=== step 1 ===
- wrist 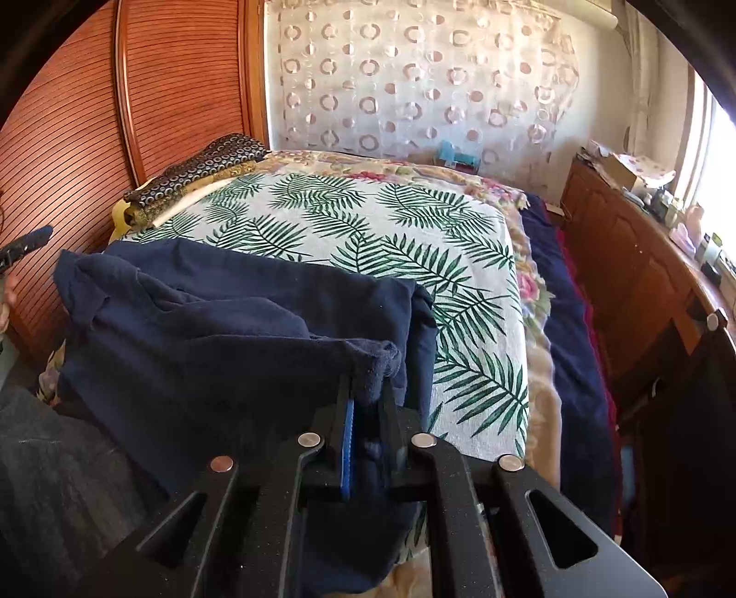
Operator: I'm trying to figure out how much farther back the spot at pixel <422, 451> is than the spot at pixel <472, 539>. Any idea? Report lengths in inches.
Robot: 1.2in
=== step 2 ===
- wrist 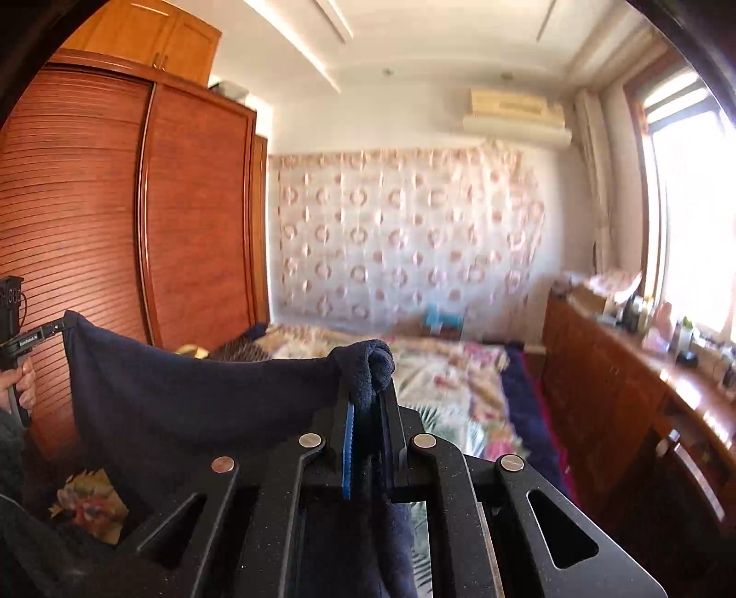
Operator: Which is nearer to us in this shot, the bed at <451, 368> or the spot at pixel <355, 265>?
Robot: the bed at <451, 368>
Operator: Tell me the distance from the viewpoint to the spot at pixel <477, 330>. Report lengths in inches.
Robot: 87.2in
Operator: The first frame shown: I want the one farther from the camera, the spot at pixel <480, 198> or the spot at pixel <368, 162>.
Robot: the spot at pixel <368, 162>
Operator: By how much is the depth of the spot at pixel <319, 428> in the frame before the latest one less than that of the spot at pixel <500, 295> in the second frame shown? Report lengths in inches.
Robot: 79.6in
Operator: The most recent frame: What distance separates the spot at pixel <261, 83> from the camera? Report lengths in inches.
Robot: 68.4in
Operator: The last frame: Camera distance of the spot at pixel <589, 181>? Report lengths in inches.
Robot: 57.9in
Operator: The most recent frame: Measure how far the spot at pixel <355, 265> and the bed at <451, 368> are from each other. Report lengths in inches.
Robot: 50.7in
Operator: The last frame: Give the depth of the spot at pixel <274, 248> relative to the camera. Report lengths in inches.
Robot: 95.7in
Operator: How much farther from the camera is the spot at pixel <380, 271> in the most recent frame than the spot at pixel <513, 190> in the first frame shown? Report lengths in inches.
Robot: 42.6in
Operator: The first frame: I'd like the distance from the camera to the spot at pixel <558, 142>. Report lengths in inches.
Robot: 54.5in
